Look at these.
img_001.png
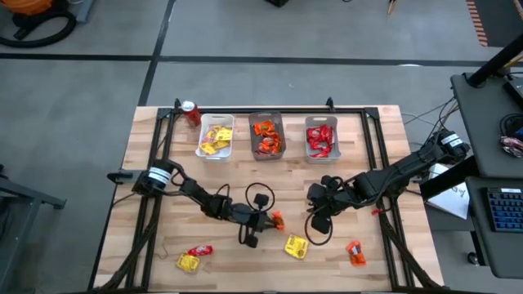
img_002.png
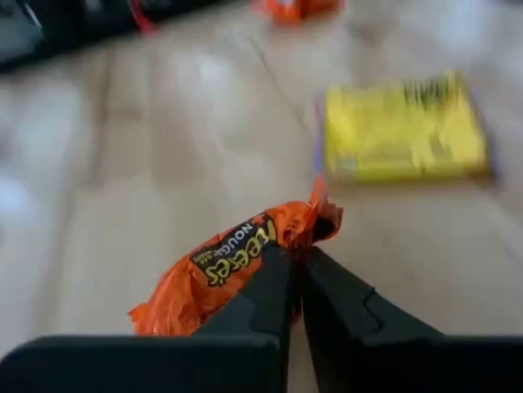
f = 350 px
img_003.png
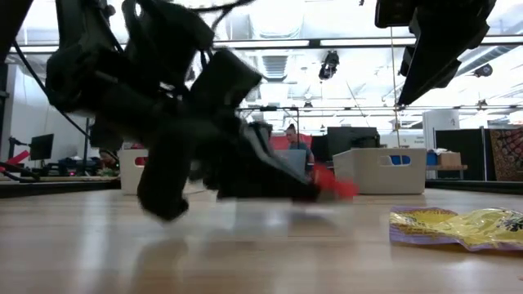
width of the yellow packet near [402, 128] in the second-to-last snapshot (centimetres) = 8
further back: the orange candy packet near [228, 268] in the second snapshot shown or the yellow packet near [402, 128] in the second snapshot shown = yellow packet
